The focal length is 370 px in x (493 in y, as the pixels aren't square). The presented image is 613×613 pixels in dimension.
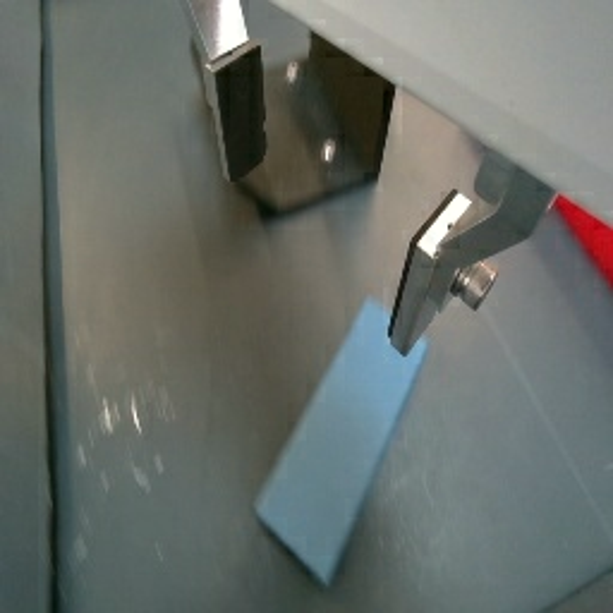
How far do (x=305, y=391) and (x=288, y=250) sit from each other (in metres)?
0.07

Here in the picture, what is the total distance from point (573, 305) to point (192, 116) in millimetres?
289

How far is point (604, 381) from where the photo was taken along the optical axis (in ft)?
0.69

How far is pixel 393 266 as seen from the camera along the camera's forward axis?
242 millimetres

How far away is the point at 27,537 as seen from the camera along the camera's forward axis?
0.529ft

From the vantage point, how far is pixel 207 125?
294 mm

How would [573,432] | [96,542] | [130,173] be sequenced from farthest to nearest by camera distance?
[130,173]
[573,432]
[96,542]

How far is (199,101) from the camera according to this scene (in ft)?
1.00

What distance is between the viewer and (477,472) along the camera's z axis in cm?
19.0

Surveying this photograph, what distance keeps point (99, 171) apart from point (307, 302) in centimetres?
17.3

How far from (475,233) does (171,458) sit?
163mm

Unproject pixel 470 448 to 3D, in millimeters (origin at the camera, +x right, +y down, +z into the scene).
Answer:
(90, 56, 195)

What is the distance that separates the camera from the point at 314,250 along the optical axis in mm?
246

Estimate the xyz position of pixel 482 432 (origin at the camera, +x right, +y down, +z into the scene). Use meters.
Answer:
(0.098, 0.050, 0.199)

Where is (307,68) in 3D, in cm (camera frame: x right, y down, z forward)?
(0.7, -15.1, 31.3)

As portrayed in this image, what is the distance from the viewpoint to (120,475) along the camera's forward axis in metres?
0.19

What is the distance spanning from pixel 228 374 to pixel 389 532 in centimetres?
10.3

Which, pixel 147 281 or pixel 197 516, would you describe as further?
pixel 147 281

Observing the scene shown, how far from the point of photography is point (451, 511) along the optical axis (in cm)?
18.2

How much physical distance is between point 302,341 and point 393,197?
10.9 centimetres

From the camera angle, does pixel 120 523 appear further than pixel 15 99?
No

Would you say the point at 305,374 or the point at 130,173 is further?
the point at 130,173

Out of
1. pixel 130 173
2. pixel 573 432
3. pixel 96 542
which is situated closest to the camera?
pixel 96 542
